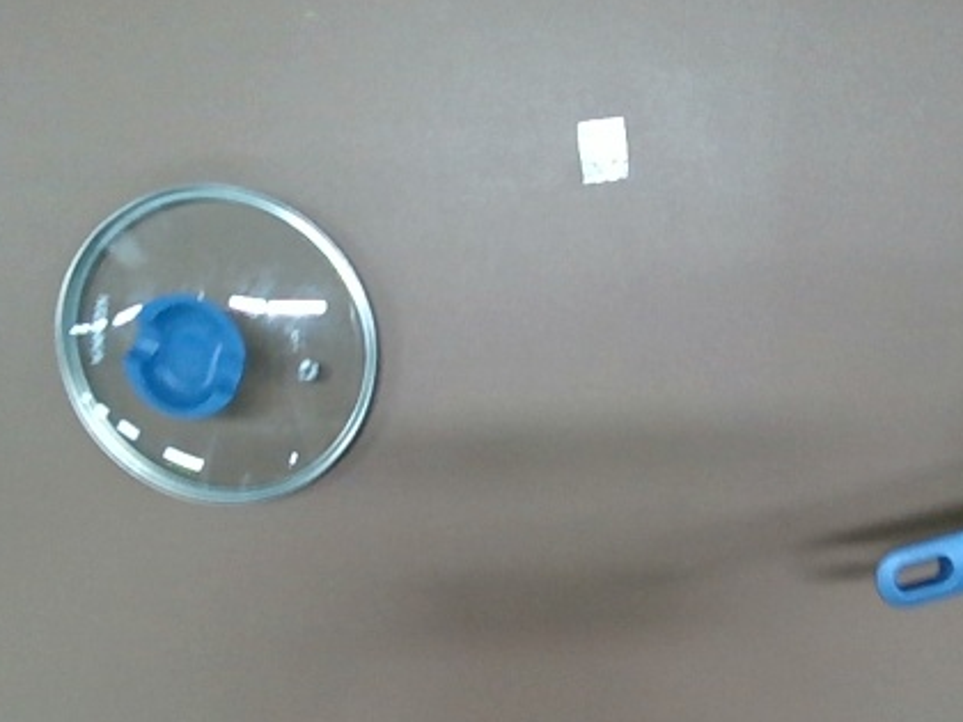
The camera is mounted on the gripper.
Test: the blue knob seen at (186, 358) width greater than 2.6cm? yep
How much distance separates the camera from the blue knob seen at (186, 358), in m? Roughly 0.441m.
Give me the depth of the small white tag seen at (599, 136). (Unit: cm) 46.3cm.
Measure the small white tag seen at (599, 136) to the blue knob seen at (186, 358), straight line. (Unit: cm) ~23.9cm
